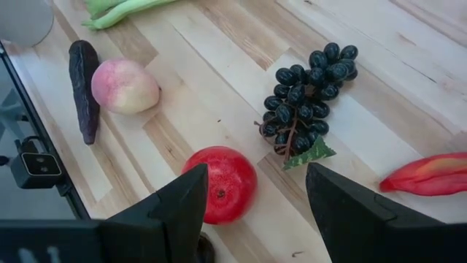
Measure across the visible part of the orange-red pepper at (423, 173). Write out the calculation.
Actual size ≈ 3.3 cm
Endpoints: (422, 159), (425, 195)
Size in the image = √((425 - 422)² + (195 - 159)²) = 36 px
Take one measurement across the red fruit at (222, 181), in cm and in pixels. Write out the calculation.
Actual size ≈ 7.5 cm
Endpoints: (207, 147), (239, 217)
Size in the image = √((239 - 207)² + (217 - 147)²) = 77 px
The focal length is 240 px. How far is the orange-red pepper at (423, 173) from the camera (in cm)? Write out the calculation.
Depth = focal length × actual size / size in the image = 240 × 3.3 / 36 = 22.0 cm
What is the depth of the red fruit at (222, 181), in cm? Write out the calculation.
Depth = focal length × actual size / size in the image = 240 × 7.5 / 77 = 23.4 cm
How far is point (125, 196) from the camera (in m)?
0.329
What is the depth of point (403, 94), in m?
0.251
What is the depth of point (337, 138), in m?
0.262
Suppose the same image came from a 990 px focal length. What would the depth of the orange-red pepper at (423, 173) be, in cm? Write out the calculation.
Depth = focal length × actual size / size in the image = 990 × 3.3 / 36 = 90.8 cm
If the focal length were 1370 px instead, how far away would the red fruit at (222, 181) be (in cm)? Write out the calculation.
Depth = focal length × actual size / size in the image = 1370 × 7.5 / 77 = 133.4 cm
